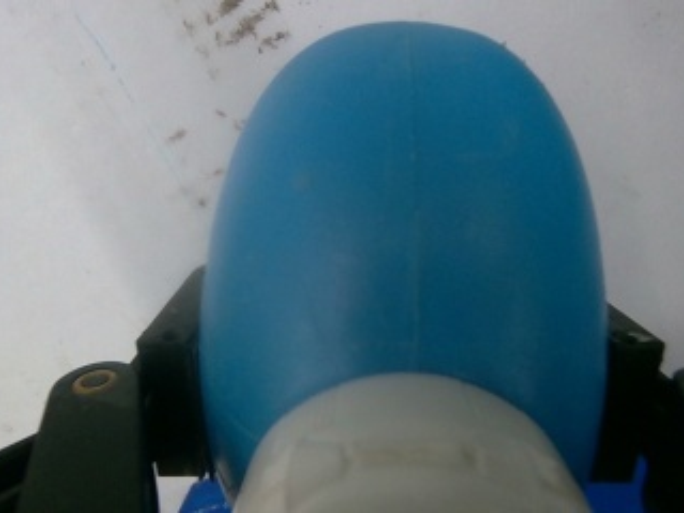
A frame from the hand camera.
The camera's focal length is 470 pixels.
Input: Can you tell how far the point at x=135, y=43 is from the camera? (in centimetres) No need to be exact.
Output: 20
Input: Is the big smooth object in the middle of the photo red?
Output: No, it's blue.
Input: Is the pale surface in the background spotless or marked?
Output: Marked with dark specks
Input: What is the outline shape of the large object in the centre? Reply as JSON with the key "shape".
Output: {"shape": "rounded oval"}
